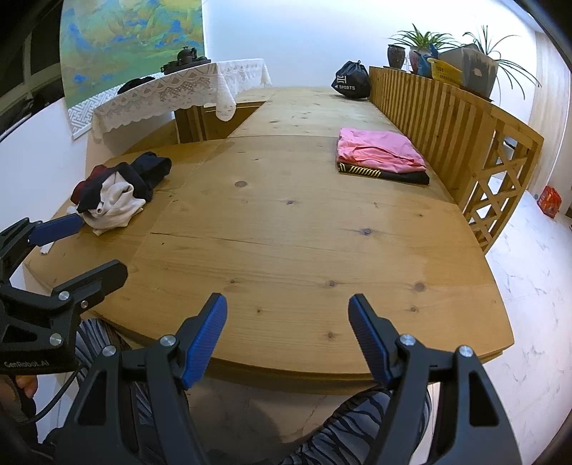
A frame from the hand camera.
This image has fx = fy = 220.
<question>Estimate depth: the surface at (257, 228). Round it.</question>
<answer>39 cm</answer>
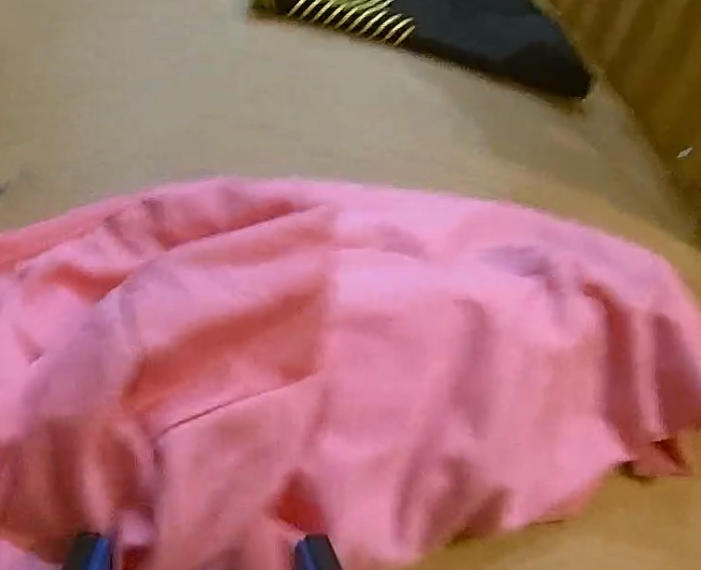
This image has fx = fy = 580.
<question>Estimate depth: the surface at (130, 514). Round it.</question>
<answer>11 cm</answer>
